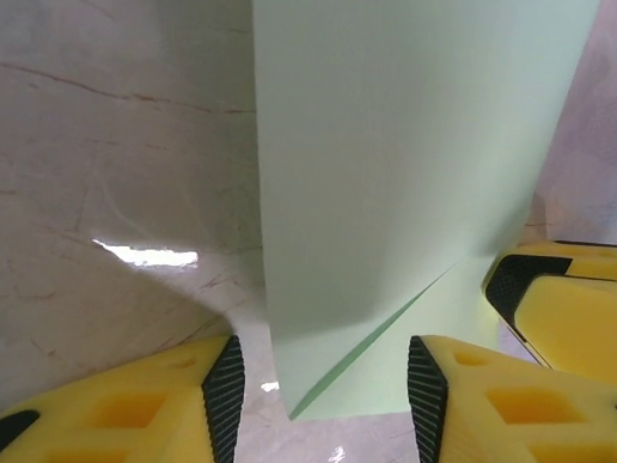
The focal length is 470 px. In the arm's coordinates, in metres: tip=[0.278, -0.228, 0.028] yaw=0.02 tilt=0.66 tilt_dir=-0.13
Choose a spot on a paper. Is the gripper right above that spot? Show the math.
Paper: at (421, 20)
Spot straight below the gripper: (298, 331)
Offset right in the picture ≈ 0.026 m
Offset up in the picture ≈ 0.060 m
Picture right, in the arm's axes = (cos(yaw), sin(yaw)) = (cos(0.02), sin(0.02)) = (1.000, 0.020)
Picture up, in the arm's axes = (-sin(yaw), cos(yaw)) = (-0.020, 1.000)
Move = offset right · picture right + offset up · picture up = 0.026 · (1.000, 0.020) + 0.060 · (-0.020, 1.000) = (0.025, 0.061) m
New position = tip + move = (0.278, -0.228) + (0.025, 0.061) = (0.303, -0.167) m
Length of the move = √(0.025² + 0.061²) = 0.066 m
Lined up (within 0.02 m)? 0.066 ≥ 0.02, so no
